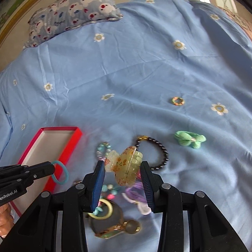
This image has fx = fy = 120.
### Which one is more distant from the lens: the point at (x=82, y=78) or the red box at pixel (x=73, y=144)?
The point at (x=82, y=78).

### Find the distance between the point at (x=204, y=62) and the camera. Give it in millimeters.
309 mm.

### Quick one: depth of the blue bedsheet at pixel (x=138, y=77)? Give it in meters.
0.385 m.

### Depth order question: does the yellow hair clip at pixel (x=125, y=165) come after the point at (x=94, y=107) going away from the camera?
No.

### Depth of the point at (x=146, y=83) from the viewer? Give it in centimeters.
36.4 cm.

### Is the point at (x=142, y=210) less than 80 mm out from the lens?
No.

